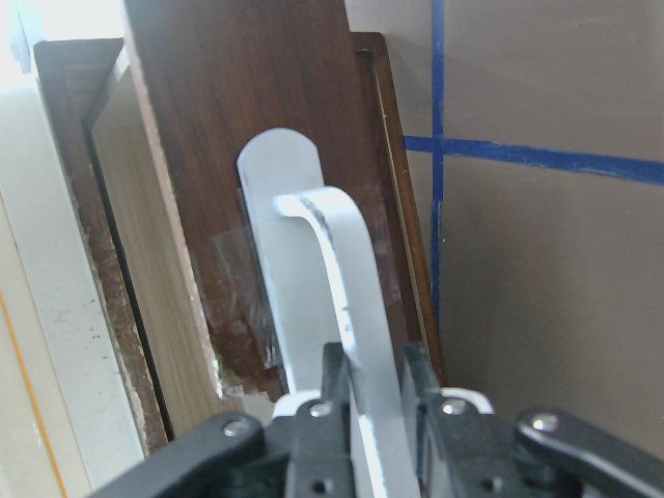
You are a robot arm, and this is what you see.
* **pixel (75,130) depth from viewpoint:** 9.2in.
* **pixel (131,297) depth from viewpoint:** 9.7in.
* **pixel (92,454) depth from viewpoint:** 9.5in.
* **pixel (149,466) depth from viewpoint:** 3.6in.
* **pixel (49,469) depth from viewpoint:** 9.2in.
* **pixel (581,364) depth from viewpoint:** 10.4in.
